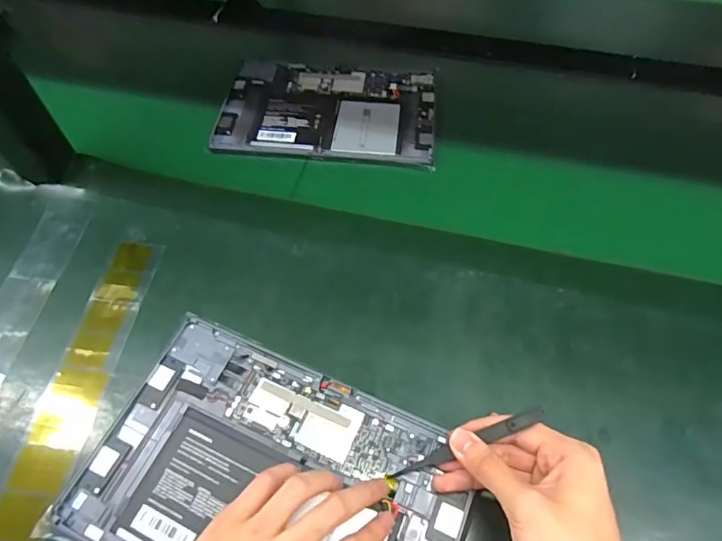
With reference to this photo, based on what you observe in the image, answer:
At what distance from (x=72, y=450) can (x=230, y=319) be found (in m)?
0.15

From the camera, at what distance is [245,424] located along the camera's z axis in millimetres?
355

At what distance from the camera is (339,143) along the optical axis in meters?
0.54

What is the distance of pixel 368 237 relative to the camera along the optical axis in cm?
46.7

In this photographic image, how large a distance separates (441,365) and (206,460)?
0.20 metres

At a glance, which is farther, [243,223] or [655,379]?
[243,223]

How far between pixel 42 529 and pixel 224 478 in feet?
0.40

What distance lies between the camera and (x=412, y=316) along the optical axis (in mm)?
424

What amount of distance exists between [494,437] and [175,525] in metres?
0.22

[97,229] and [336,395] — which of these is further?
[97,229]

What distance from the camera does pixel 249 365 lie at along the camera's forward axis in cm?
37.8

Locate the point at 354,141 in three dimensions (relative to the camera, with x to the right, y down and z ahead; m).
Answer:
(-0.007, -0.147, 0.543)

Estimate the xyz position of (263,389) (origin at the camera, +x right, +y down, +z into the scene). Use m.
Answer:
(-0.075, 0.092, 0.368)

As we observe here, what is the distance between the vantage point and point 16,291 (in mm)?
448

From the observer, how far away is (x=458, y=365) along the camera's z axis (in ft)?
1.32

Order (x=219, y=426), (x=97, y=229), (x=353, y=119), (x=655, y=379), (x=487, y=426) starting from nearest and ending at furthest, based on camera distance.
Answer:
1. (x=487, y=426)
2. (x=219, y=426)
3. (x=655, y=379)
4. (x=97, y=229)
5. (x=353, y=119)

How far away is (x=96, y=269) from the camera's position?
459 mm

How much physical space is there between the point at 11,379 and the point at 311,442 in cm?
26.8

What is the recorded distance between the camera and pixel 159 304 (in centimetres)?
43.6

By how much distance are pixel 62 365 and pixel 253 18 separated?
0.55 metres

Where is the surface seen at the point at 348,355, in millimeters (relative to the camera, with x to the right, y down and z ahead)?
(-11, 72, 406)

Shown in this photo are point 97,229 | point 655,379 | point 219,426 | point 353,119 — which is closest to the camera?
point 219,426
